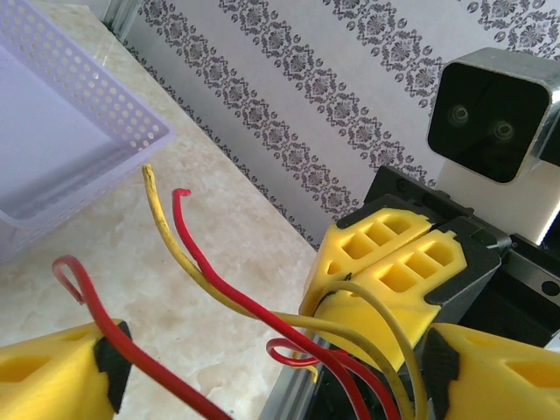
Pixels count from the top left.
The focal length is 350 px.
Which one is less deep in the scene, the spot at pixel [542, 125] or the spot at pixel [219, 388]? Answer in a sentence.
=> Weighing the spot at pixel [542, 125] against the spot at pixel [219, 388] for camera distance, the nearer is the spot at pixel [542, 125].
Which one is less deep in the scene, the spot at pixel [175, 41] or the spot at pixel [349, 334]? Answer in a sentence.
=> Weighing the spot at pixel [175, 41] against the spot at pixel [349, 334] for camera distance, the nearer is the spot at pixel [349, 334].
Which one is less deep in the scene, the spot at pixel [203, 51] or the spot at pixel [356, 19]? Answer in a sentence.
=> Weighing the spot at pixel [203, 51] against the spot at pixel [356, 19] for camera distance, the nearer is the spot at pixel [356, 19].
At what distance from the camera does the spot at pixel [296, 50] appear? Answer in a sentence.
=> The camera sees the spot at pixel [296, 50] at a depth of 62.4 cm.
